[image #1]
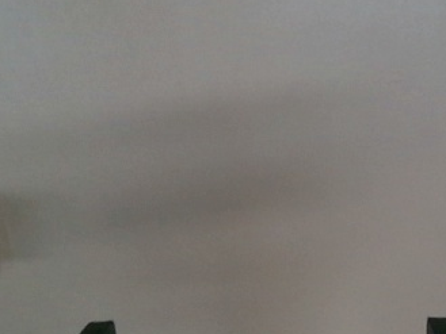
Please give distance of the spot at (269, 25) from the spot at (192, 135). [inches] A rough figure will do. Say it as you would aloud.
Six inches
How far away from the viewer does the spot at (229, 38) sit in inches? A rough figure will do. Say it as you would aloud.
Twenty-four inches
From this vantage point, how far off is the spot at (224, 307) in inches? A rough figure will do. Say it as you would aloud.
Twenty-eight inches
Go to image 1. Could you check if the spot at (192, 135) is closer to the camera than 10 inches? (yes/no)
No
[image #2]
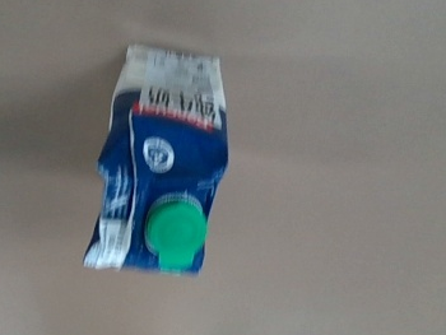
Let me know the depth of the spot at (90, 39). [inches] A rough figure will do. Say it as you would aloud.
Sixteen inches
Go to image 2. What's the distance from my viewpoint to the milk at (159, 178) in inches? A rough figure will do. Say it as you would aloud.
Ten inches
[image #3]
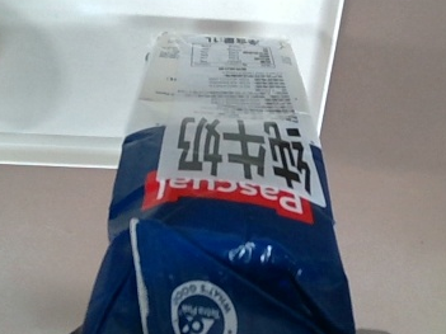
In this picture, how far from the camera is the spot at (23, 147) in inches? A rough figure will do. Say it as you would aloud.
Fourteen inches
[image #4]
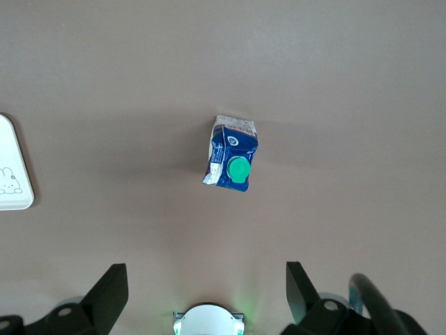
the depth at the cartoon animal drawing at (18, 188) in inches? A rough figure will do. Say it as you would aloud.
Twenty-four inches
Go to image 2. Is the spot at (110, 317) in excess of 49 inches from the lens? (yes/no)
No
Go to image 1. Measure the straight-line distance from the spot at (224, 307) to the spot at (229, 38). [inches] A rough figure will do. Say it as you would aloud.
Fourteen inches
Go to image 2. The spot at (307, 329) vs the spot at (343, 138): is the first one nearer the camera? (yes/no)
No
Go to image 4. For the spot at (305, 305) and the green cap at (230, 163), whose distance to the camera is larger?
The green cap at (230, 163)
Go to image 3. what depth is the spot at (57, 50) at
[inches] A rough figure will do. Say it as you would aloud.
Twelve inches
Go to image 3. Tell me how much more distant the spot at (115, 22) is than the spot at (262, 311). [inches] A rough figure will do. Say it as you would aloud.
Seven inches
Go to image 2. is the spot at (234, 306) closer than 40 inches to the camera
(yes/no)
Yes
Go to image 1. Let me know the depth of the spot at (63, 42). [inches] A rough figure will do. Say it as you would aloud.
Twenty-five inches
